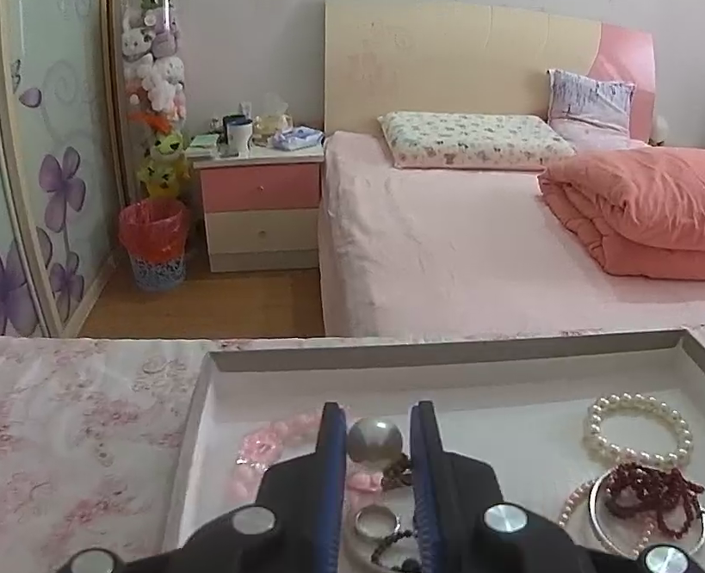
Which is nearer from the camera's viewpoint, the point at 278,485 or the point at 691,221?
the point at 278,485

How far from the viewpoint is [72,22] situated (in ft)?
4.903

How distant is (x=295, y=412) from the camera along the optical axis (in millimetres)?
296

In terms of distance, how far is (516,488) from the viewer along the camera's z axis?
9.93 inches

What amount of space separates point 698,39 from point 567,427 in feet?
8.792

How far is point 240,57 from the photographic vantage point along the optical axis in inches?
77.13

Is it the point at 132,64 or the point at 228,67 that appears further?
the point at 228,67

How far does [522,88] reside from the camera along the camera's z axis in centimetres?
202.4

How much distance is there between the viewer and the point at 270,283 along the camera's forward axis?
6.384 feet

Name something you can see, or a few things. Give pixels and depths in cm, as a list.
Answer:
- pearl earring [375,440]: 12.6 cm

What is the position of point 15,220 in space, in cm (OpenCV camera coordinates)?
(-96.5, -18.8, 128.0)

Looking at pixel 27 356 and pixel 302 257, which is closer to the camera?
pixel 27 356

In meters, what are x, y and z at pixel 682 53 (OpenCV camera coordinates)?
(1.600, -1.153, 2.041)

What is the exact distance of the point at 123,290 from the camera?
1.895 m

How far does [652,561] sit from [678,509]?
0.222 metres

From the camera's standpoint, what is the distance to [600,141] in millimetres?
1858

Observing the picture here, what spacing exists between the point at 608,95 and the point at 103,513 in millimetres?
2284

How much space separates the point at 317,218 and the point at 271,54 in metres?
0.714
